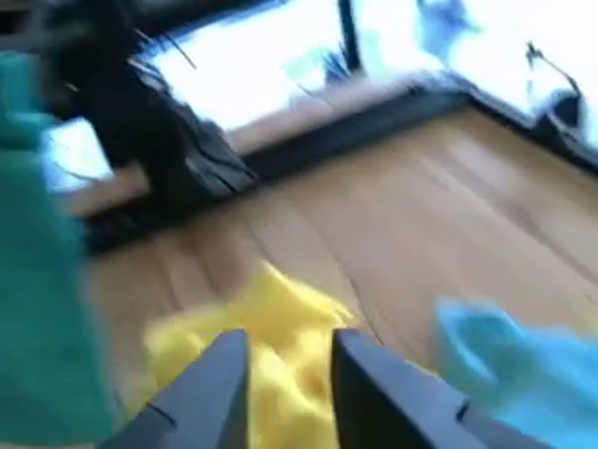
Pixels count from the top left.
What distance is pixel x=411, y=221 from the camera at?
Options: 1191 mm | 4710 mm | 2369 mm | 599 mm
599 mm
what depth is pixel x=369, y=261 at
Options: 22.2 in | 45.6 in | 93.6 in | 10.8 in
22.2 in
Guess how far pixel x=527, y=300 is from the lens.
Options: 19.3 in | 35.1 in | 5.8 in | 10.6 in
19.3 in
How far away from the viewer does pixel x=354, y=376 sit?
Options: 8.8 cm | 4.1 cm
8.8 cm
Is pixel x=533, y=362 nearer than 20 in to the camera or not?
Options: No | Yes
Yes
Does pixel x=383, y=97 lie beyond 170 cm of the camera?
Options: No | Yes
No
